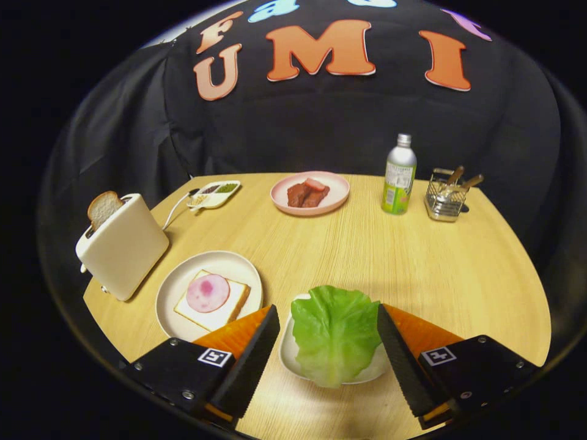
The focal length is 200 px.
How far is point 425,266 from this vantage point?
27.1cm

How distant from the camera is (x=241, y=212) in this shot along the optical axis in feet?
1.668

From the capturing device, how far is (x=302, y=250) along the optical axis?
35.9 cm

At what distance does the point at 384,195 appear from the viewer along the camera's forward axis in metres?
0.396

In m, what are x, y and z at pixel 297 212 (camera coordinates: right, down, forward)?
(0.008, -0.019, 0.442)

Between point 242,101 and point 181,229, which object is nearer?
point 181,229

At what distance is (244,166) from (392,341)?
36.23 inches

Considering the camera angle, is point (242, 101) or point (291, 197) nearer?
point (291, 197)

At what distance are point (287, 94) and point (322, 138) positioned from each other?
22.9 centimetres

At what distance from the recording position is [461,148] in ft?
1.468

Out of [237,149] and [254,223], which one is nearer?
[254,223]

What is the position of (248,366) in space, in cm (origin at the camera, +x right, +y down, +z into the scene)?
(-2.7, 8.1, 7.2)

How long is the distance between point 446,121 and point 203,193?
2.717ft

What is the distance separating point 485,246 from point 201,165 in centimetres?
122.4

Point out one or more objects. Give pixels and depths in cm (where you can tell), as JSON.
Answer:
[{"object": "small white tray", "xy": [291, 357], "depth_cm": 18.4}, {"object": "tabletop", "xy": [324, 256], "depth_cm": 33.5}, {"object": "bread", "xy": [216, 313], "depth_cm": 23.8}, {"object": "plate", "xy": [178, 287], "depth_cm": 29.9}, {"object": "toaster", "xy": [124, 252]}, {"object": "lettuce", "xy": [335, 333]}]

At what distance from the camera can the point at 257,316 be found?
125 millimetres

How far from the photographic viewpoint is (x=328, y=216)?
1.440 ft

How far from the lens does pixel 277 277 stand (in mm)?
311
